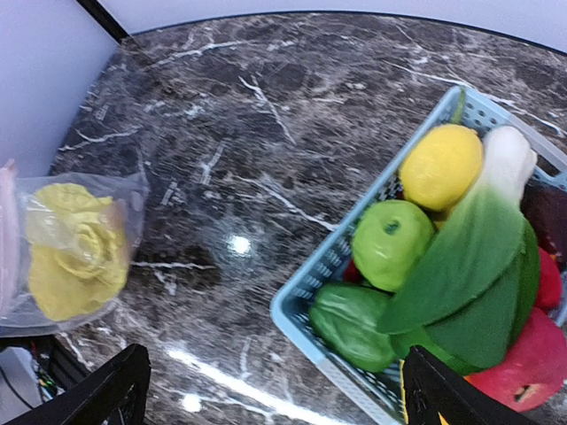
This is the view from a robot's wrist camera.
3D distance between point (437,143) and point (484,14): 36.4 cm
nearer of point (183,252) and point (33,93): point (183,252)
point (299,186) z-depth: 36.6 cm
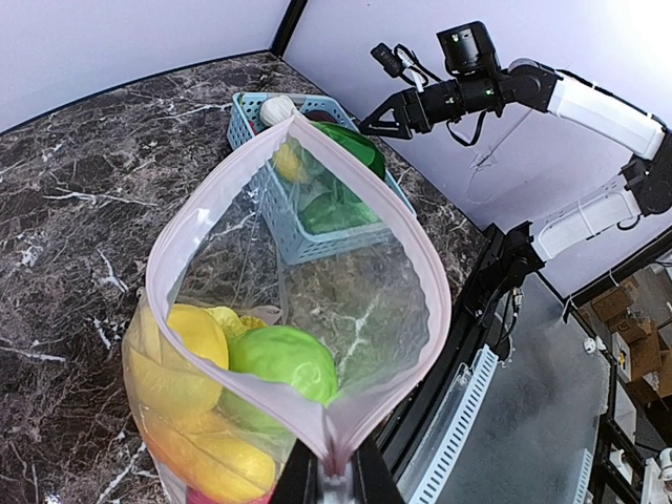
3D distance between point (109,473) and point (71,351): 13.6 cm
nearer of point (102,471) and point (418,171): point (102,471)
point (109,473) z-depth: 26.7 cm
